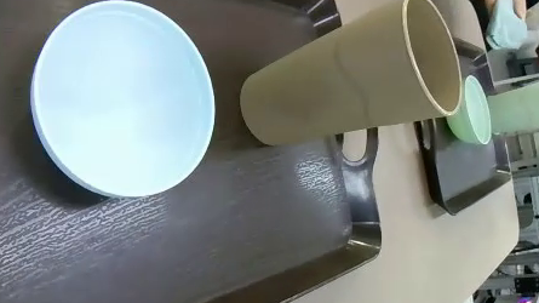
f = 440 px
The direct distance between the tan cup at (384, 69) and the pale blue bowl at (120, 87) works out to 16.8 centimetres.
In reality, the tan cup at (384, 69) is 7.6 centimetres wide.
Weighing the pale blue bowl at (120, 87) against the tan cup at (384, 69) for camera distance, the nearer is the pale blue bowl.
